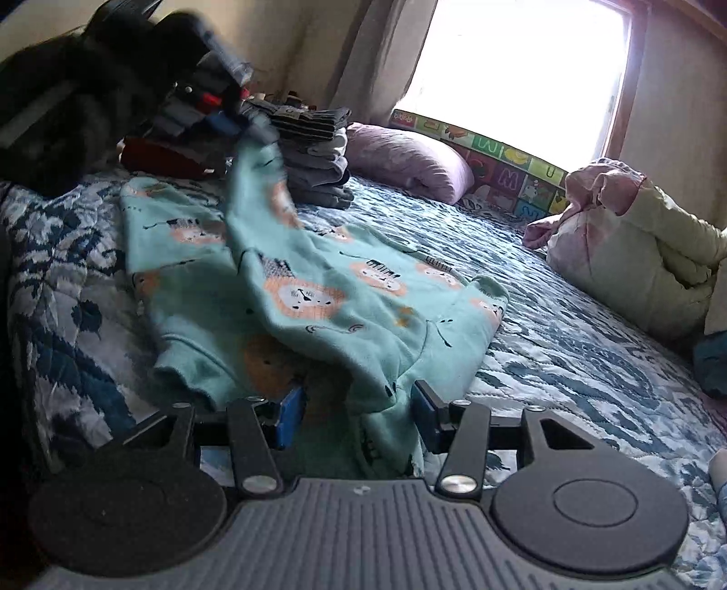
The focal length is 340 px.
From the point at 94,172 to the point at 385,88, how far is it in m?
1.731

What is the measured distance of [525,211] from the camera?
62.84 inches

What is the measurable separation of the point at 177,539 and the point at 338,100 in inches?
86.32

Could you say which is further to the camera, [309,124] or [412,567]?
[309,124]

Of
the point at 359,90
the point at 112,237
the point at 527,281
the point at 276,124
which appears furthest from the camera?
the point at 359,90

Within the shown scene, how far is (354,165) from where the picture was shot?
1353mm

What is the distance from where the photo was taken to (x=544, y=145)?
4.827 ft

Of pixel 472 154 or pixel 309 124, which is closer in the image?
pixel 309 124

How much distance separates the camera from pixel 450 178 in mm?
1275

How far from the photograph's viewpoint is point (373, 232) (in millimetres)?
478

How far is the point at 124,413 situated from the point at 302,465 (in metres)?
0.093

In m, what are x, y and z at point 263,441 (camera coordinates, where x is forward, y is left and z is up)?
(0.072, 0.022, -0.031)

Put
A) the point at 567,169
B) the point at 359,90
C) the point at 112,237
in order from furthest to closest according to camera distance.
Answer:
the point at 359,90 > the point at 567,169 > the point at 112,237

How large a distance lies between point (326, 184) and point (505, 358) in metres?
0.447

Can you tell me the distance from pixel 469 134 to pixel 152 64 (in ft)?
5.886

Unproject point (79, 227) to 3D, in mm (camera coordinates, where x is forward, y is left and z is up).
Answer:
(261, 298, 85)

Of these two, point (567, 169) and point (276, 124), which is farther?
point (567, 169)

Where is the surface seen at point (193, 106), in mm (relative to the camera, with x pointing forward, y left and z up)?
(190, 119, 143)

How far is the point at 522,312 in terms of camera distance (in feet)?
1.409

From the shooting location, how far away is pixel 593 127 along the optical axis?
1.319 m

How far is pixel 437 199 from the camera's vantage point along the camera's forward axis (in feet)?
4.239

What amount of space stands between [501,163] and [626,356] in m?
1.456

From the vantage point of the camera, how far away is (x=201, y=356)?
0.167 meters
